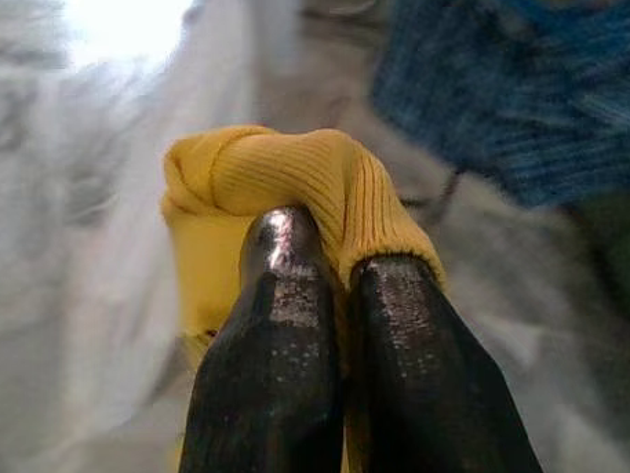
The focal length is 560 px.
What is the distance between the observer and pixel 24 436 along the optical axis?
809 mm

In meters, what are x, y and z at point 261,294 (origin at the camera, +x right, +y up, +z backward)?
(-0.007, -0.007, -0.070)

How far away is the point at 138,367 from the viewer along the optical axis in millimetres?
877

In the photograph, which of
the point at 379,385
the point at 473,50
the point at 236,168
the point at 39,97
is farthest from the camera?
the point at 39,97

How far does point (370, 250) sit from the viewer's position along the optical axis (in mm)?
75

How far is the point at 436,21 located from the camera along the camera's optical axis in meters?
0.635

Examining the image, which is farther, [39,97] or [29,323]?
[39,97]

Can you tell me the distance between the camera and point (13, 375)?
83.7 cm

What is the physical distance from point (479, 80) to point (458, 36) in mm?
54

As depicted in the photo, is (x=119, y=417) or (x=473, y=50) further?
(x=119, y=417)

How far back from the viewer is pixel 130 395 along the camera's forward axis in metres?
0.856

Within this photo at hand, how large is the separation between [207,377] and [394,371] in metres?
0.021

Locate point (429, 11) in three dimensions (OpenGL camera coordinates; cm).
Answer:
(13.2, 26.0, -63.8)

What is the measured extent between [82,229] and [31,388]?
29.3cm

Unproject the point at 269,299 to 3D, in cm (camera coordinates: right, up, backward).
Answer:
(-0.6, -0.8, -6.8)

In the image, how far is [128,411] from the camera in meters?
0.845

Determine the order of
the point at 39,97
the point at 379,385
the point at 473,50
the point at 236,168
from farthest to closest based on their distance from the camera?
the point at 39,97, the point at 473,50, the point at 236,168, the point at 379,385

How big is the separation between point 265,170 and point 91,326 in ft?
2.904

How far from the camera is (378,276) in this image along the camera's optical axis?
0.229 feet

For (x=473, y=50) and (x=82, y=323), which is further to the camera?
(x=82, y=323)

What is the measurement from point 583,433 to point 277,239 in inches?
43.11

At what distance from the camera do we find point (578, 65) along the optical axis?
1.726 ft

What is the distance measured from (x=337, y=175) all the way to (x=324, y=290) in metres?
0.023
